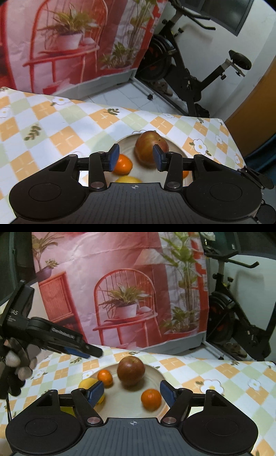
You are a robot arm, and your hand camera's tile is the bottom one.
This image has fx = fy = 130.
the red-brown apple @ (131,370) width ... 62 mm
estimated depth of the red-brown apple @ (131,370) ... 261 mm
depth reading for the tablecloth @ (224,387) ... 222 mm
